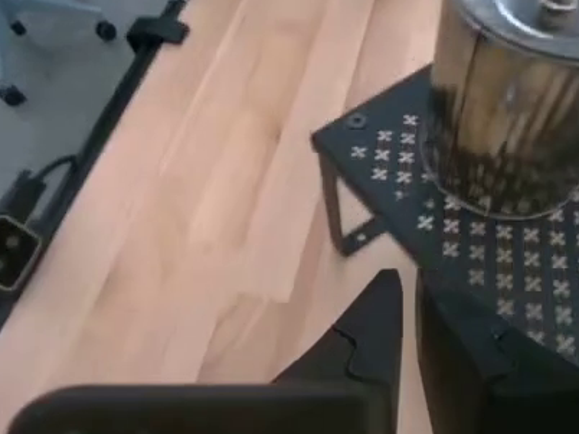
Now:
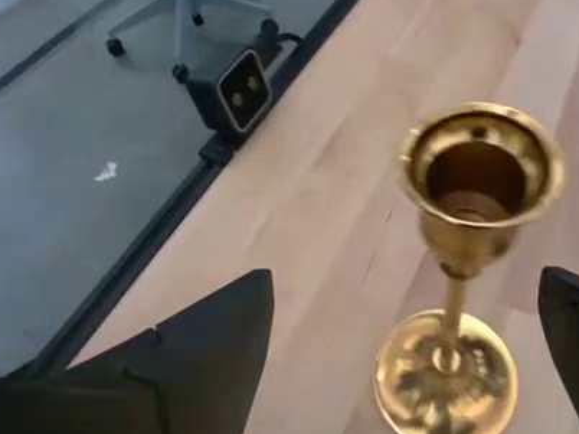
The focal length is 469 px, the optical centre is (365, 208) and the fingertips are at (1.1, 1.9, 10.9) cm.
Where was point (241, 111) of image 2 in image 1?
[4, 274]
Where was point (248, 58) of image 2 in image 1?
[0, 224]
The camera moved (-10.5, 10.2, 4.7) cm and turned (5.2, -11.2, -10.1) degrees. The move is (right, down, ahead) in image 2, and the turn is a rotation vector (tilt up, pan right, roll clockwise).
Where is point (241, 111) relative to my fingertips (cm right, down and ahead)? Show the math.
Match in image 1: (4, 274)
Lens distortion: small
With the camera's turn undone = (4, 274) rotated by (-5.2, 11.2, 10.1) degrees = (121, 257)
Parallax in y = 257 - 111 = 146 px
Pixels from centre = 257 - 208 = 49 px
Depth = (focal length * move down - pixels from centre * move ahead) / parallax = (469 * 10.2 - 49 * 4.7) / 146 = (4783.8 - 230.3) / 146 = 4553.5 / 146 = 31.2 cm
Right of the camera = (x - centre x) * depth / focal length = (241 - 365) * 31.2 / 469 = -8.2 cm
Down from the camera = (y - centre y) * depth / focal length = (111 - 208) * 31.2 / 469 = -6.5 cm
From the fingertips = (right, down, depth) - fingertips = (-8.2, -6.5, 31.2) - (1.1, 1.9, 10.9) = (-9.3, -8.4, 20.3) cm
Between the fingers? no
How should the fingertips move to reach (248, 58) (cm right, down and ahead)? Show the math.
Match in image 1: (0, 224)
Lens distortion: small
With the camera's turn undone = (0, 224) rotated by (-5.2, 11.2, 10.1) degrees = (127, 213)
Parallax in y = 213 - 58 = 155 px
Pixels from centre = 213 - 208 = 5 px
Depth = (focal length * move down - pixels from centre * move ahead) / parallax = (469 * 10.2 - 5 * 4.7) / 155 = (4783.8 - 23.5) / 155 = 4760.3 / 155 = 30.7 cm
Right of the camera = (x - centre x) * depth / focal length = (248 - 365) * 30.7 / 469 = -7.7 cm
Down from the camera = (y - centre y) * depth / focal length = (58 - 208) * 30.7 / 469 = -9.8 cm
From the fingertips = (right, down, depth) - fingertips = (-7.7, -9.8, 30.7) - (1.1, 1.9, 10.9) = (-8.8, -11.7, 19.8) cm
Between the fingers? no
